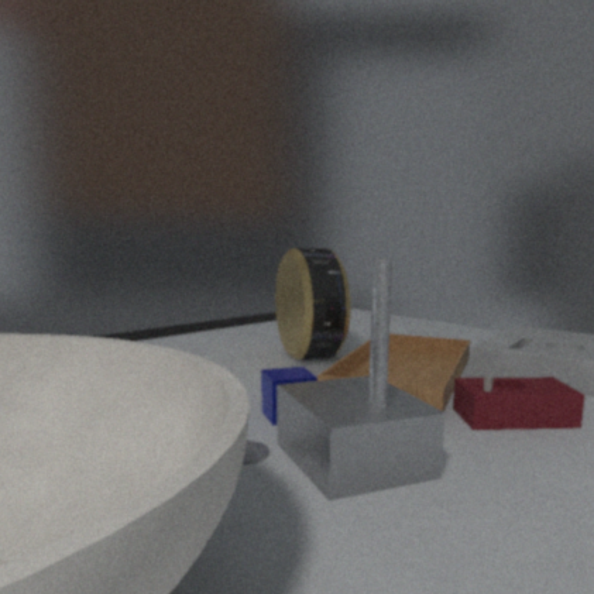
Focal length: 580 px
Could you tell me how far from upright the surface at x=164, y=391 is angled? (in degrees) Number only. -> 15
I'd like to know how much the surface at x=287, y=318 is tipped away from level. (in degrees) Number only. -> 90
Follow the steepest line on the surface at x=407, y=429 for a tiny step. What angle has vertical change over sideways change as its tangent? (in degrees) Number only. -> 90
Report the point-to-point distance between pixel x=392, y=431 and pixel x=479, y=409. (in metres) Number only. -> 0.09
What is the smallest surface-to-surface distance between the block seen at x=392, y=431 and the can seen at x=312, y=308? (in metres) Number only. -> 0.12
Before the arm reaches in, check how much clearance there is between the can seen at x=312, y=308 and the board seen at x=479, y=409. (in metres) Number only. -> 0.11
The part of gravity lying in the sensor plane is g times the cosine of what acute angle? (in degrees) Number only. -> 7
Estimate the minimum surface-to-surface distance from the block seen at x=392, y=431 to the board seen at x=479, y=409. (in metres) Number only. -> 0.05
